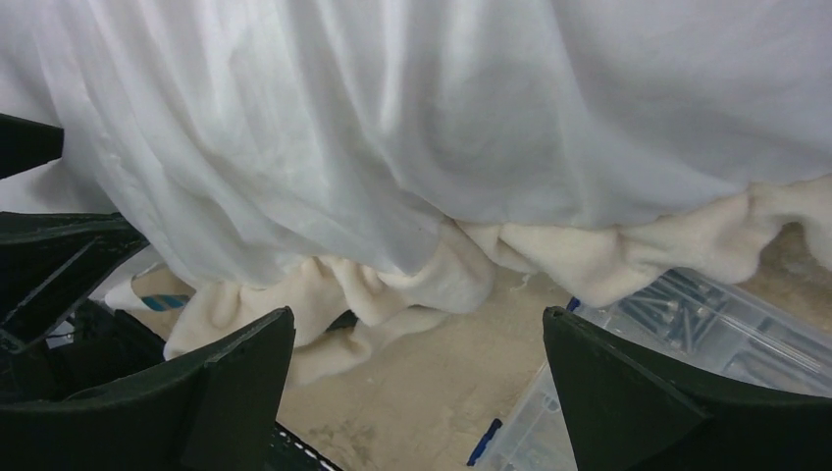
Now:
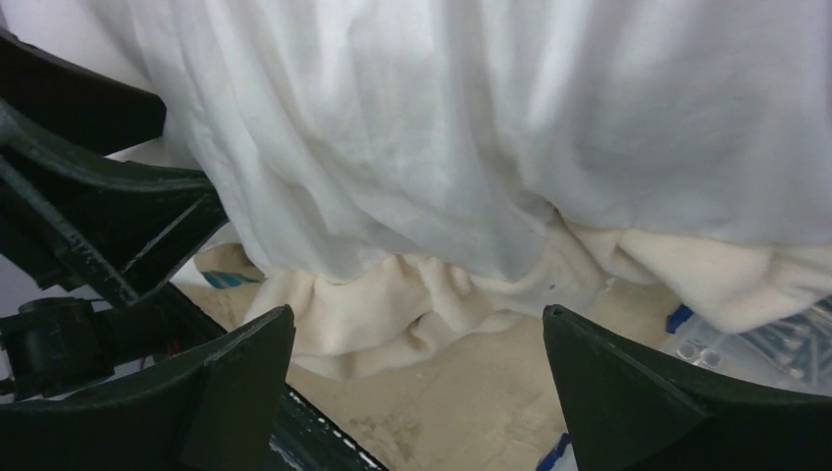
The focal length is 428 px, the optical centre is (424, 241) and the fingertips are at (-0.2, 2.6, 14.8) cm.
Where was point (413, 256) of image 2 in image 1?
[327, 257]
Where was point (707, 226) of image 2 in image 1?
[562, 215]
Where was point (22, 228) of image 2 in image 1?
out of view
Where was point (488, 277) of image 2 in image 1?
[389, 272]
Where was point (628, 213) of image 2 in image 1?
[500, 208]
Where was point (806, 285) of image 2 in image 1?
[647, 260]
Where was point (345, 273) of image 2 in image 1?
[266, 278]
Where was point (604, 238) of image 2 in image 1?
[487, 233]
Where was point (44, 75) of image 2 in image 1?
out of view
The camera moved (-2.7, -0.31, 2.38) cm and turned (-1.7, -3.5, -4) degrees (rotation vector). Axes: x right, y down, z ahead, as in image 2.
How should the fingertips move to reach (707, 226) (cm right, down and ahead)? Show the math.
Match in image 1: (562, 215)
Lens distortion: small
With the camera's turn undone = (562, 215) rotated by (1.7, 3.5, 4) degrees = (594, 212)
Shift in x = 594 - 707 = -113 px
Pixels from centre = 594 - 424 = 170 px
Depth = (focal length * move right - pixels from centre * move ahead) / shift = (428 * (-2.7) - 170 * 2.38) / (-113) = (-1155.6 - 404.6) / (-113) = -1560.2 / (-113) = 13.8 cm
Right of the camera ≈ 9.3 cm
Down from the camera ≈ -0.5 cm
From the fingertips = (right, down, depth) - fingertips = (9.3, -0.5, 13.8) - (-0.2, 2.6, 14.8) = (9.5, -3.1, -1.0) cm
Is that point where the fingertips would close? no
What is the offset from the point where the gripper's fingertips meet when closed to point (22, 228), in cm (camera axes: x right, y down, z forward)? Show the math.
Match in image 1: out of view, so can't triangulate
Estimated depth ≈ 15.8 cm
Right of the camera ≈ -15.1 cm
Down from the camera ≈ -0.5 cm
From the fingertips = (right, down, depth) - fingertips = (-15.1, -0.5, 15.8) - (-0.2, 2.6, 14.8) = (-14.9, -3.1, 1.0) cm
Is that point where the fingertips would close? no
